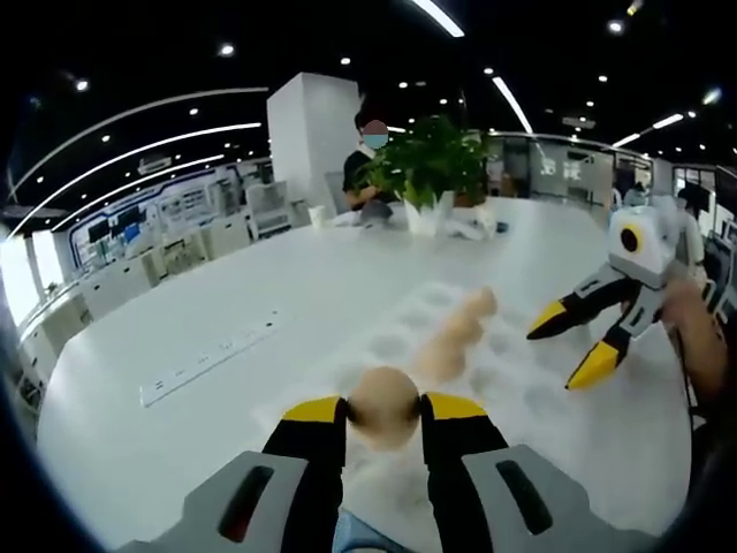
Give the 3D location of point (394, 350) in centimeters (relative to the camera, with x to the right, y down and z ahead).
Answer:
(1.6, 6.3, 21.9)

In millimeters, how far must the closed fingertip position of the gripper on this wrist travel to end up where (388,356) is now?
90

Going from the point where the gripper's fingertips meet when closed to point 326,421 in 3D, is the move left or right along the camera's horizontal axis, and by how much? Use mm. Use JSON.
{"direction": "left", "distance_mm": 18}

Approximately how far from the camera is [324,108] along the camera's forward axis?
2.588 meters

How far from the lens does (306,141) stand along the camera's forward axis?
2563mm

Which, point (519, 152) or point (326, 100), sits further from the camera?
point (519, 152)

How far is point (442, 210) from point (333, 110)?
305.8 cm

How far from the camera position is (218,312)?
37.7 centimetres

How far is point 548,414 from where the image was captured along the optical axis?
12.8cm

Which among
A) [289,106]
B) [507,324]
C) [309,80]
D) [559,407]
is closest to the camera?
[559,407]

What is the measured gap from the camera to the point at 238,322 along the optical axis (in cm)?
34.3

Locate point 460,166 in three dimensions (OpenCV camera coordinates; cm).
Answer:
(19.8, -27.5, 51.5)

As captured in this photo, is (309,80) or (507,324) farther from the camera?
(309,80)

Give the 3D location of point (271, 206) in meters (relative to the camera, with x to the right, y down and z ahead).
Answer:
(-1.211, -0.855, 2.517)

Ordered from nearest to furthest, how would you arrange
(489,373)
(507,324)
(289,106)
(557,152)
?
(489,373), (507,324), (289,106), (557,152)

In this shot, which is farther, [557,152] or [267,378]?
[557,152]

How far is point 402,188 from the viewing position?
59.9 cm

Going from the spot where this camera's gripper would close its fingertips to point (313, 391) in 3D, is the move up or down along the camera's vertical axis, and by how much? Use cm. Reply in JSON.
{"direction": "down", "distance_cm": 3.9}

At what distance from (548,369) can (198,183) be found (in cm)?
663.5

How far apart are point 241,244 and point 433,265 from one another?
2.330m

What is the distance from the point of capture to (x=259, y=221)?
233.3 cm

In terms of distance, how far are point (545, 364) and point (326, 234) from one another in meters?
0.740

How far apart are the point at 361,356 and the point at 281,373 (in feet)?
0.327

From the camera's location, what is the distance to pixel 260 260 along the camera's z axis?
0.622 metres

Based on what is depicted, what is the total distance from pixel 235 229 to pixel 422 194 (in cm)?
222.9

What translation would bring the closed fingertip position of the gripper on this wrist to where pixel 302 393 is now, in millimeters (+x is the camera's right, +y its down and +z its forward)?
(-59, 41, 54)

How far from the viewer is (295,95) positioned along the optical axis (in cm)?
237.2
